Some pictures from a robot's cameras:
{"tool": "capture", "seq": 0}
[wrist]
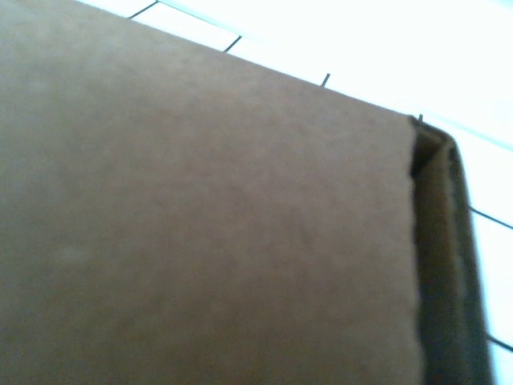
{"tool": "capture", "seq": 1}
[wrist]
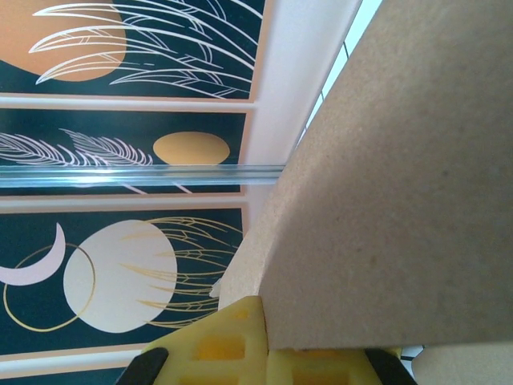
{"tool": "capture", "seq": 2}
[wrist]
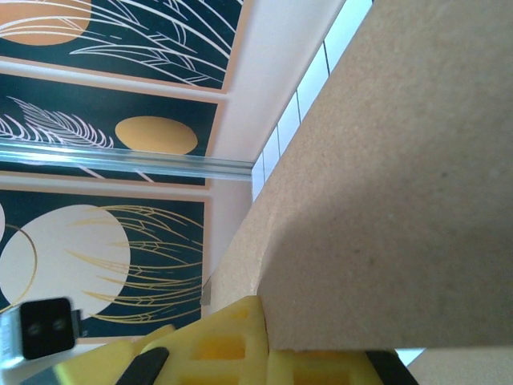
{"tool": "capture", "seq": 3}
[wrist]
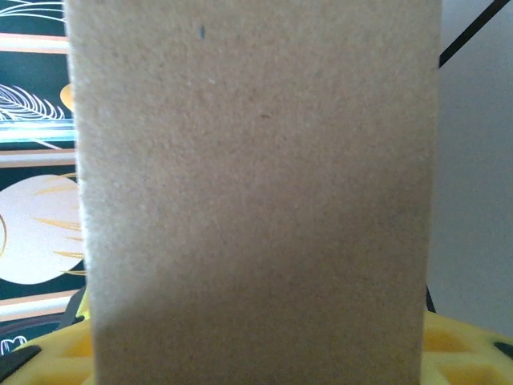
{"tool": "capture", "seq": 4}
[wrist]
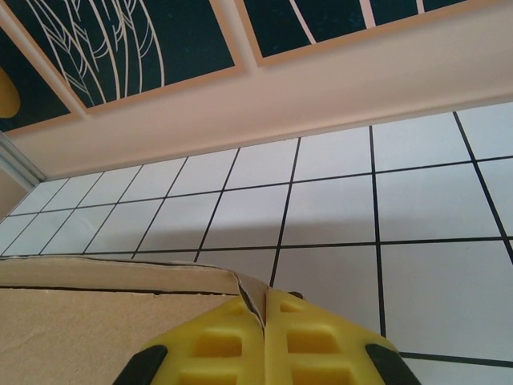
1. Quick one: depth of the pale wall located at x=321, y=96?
I'd say 18.1 inches.
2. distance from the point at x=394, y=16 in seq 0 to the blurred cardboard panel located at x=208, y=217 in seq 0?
Around 10.3 inches.
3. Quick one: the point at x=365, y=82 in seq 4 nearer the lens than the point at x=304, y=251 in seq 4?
nope
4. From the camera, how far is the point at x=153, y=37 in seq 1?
Approximately 18.2 inches.
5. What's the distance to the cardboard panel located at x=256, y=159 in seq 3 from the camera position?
Looks like 2.0 inches.
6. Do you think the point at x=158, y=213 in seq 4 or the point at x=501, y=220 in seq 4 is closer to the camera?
The point at x=501, y=220 in seq 4 sits closer.
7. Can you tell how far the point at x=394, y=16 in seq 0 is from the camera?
Looks like 11.7 inches.
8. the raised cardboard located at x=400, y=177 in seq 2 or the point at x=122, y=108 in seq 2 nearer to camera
That would be the raised cardboard located at x=400, y=177 in seq 2.
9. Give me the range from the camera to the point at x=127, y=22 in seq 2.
Roughly 17.4 inches from the viewpoint.
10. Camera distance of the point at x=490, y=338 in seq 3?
2.5 inches or so.
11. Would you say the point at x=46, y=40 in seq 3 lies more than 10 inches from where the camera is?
yep
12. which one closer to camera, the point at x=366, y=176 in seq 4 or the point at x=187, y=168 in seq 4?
That's the point at x=366, y=176 in seq 4.
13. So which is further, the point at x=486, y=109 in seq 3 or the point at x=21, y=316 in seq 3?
The point at x=21, y=316 in seq 3, by depth.
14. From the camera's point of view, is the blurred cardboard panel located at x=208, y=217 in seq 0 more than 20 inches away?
nope
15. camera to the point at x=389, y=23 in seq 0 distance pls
It's 11.9 inches away.
